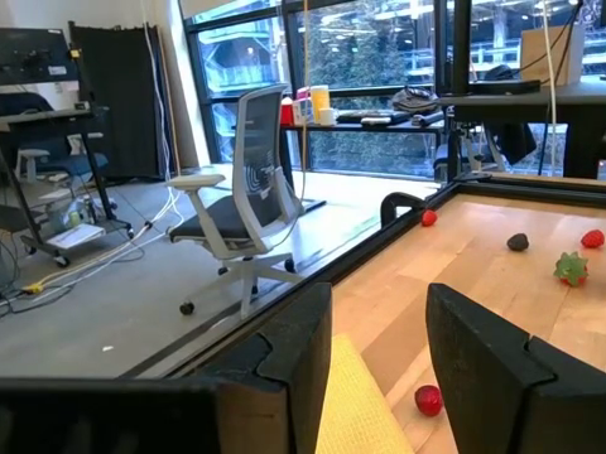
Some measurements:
- distance camera to the point at (65,288): 2.6 m
- depth at the point at (112,257): 3.0 m
- point-to-point distance the point at (362,404)–the point at (542,331): 0.2 m
- the point at (220,98) depth beyond the point at (542,331): 4.2 m
- the point at (385,367) to the point at (112,257) straight line: 3.0 m
- the point at (385,367) depth estimate: 0.4 m
- nearer to lens (the point at (362,404) / the point at (357,27)): The point at (362,404)
